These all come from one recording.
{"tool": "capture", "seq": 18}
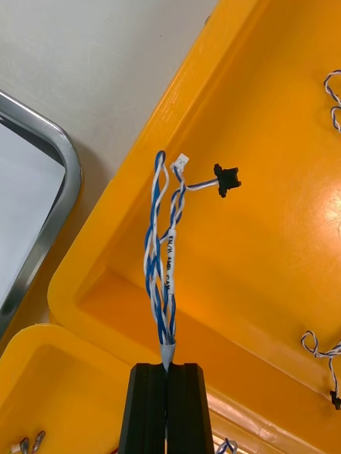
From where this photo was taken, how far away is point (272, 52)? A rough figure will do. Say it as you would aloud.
twenty-one centimetres
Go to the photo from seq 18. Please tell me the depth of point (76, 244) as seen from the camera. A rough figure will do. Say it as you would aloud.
seventeen centimetres
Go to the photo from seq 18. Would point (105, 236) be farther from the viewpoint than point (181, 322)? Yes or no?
no
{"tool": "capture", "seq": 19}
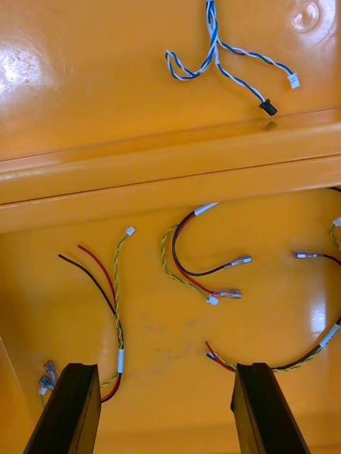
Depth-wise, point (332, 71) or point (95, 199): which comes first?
point (95, 199)
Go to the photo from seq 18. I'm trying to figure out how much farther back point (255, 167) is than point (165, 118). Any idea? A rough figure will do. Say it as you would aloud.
seven centimetres
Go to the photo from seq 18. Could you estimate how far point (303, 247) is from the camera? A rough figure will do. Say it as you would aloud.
twenty-four centimetres
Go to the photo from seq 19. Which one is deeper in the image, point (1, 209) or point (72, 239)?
point (72, 239)
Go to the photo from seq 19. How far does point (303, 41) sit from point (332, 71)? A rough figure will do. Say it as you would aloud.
three centimetres
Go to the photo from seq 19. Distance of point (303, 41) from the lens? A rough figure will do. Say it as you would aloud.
eighteen centimetres
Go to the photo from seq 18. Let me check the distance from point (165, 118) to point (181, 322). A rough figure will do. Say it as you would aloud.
sixteen centimetres
